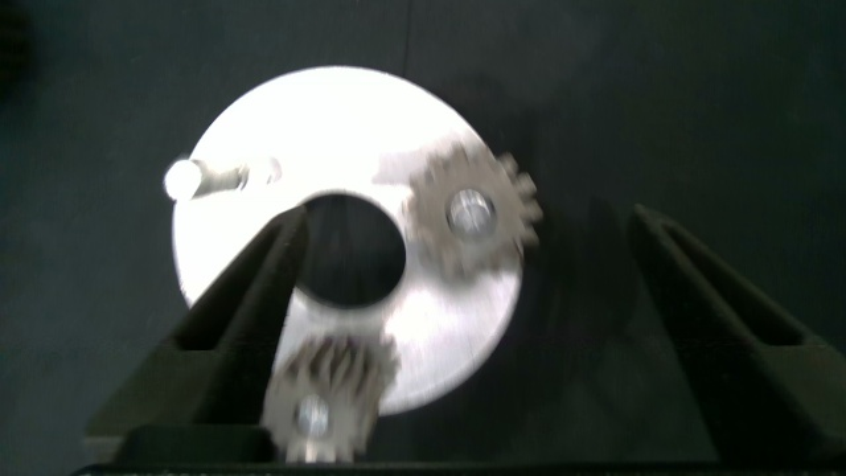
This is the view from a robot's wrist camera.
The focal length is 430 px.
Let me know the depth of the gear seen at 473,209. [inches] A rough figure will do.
5 in
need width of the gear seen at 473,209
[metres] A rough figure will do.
0.04 m
